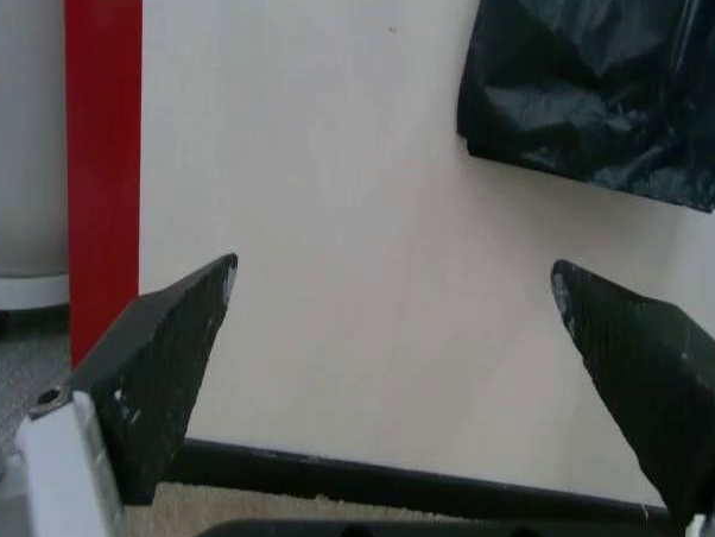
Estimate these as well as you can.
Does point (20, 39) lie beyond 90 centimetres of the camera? No.
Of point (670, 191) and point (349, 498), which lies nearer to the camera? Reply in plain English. Point (670, 191) is in front.
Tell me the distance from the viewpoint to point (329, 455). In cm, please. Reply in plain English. 55.9 centimetres or so.
